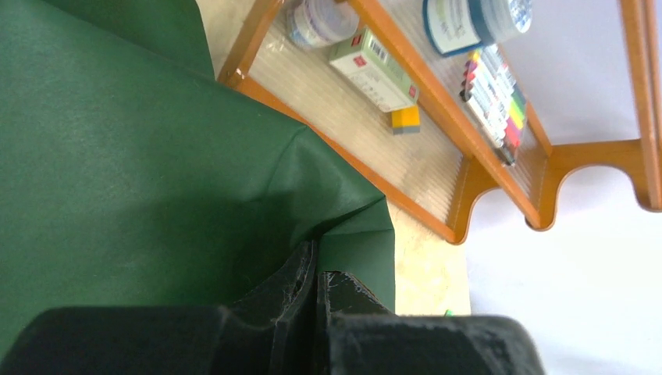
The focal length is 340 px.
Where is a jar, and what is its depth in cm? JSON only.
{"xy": [316, 19], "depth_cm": 33.5}
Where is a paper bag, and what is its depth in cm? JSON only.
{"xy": [117, 156], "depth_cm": 13.1}
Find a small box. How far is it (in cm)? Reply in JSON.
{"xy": [371, 66], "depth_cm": 38.6}
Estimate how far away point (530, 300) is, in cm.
65.7
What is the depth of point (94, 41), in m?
0.125
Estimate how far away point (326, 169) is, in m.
0.151
